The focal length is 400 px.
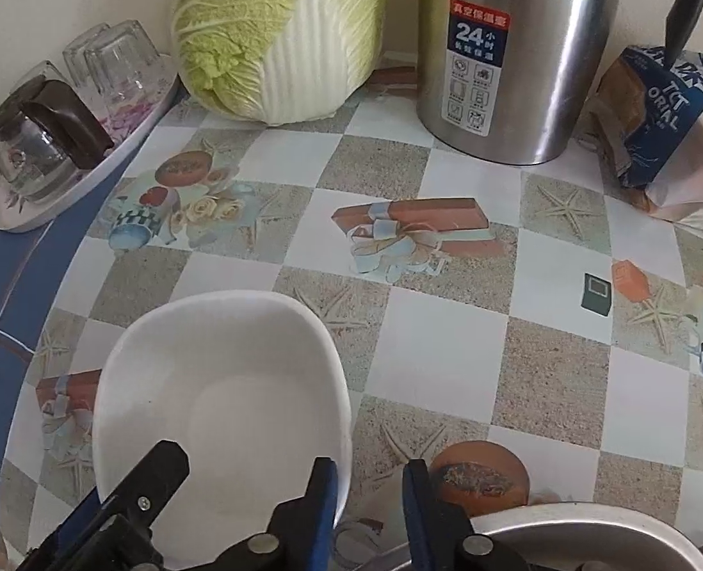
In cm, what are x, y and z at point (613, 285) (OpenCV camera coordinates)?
(16.2, -0.8, 20.8)

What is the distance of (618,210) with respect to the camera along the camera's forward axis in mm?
237

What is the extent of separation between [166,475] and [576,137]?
361 mm

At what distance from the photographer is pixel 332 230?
0.791 feet

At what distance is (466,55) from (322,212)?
0.14 meters

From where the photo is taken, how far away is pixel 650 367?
0.597 ft

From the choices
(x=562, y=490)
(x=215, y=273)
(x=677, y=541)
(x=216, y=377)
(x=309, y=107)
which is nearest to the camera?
(x=677, y=541)

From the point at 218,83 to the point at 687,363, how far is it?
0.35 m

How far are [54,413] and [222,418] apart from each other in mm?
137

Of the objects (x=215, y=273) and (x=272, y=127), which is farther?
(x=272, y=127)

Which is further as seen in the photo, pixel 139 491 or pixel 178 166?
pixel 178 166

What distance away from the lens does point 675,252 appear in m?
0.22

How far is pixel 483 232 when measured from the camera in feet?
0.76

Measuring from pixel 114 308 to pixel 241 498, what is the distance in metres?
0.15

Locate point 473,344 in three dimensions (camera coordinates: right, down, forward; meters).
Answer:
(0.064, 0.030, 0.199)

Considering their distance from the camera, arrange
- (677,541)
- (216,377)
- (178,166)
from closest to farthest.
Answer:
(677,541) < (216,377) < (178,166)

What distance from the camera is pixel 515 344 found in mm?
196

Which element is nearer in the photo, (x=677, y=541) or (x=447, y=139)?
(x=677, y=541)

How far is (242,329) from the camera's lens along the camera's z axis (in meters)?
0.17

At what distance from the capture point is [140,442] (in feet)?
0.50

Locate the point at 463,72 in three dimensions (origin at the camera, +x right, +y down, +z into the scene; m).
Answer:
(0.067, -0.138, 0.216)

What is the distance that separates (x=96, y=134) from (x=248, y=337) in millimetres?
262

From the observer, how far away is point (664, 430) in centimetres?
16.3
